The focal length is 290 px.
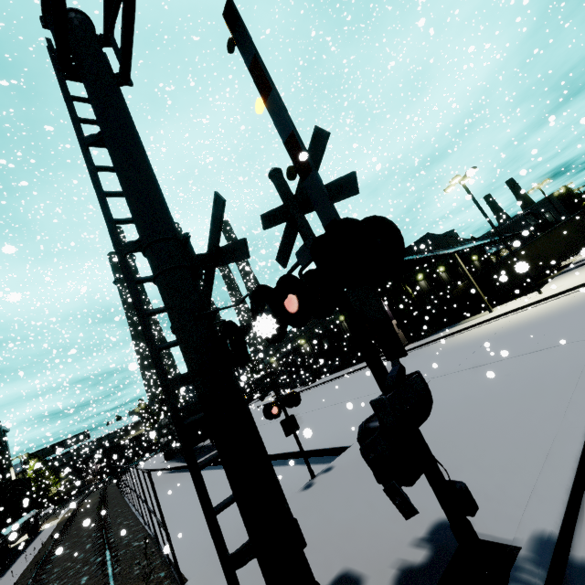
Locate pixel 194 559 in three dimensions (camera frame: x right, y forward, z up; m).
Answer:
(-2.17, 6.47, -5.92)

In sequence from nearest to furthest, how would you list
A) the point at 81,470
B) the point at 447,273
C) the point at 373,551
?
the point at 373,551
the point at 447,273
the point at 81,470

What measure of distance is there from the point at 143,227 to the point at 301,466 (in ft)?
32.0

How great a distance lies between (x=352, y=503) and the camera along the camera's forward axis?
531cm

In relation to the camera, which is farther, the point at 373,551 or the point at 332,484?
the point at 332,484

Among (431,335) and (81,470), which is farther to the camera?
(81,470)

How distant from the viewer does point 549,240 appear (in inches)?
984

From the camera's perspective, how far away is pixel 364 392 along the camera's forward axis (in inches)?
659

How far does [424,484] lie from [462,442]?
52.4 inches

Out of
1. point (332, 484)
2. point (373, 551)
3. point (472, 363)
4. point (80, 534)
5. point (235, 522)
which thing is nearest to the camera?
point (373, 551)

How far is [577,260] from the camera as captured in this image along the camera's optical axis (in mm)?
30281

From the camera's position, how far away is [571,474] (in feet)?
11.6

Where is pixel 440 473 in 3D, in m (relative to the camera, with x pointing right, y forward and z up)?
(1.56, 3.08, -1.90)

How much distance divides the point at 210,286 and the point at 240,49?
3333mm

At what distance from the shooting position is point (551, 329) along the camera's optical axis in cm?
1125

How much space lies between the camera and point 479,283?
29.8 meters

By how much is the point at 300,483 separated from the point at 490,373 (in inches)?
246

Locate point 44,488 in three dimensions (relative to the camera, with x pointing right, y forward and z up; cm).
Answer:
(-4380, 5162, -3460)

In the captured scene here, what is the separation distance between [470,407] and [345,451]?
341 centimetres

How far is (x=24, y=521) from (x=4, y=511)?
10.8 feet

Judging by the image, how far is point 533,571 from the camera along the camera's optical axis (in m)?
2.66

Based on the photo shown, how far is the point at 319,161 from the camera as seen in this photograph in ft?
11.8

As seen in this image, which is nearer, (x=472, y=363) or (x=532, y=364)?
(x=532, y=364)
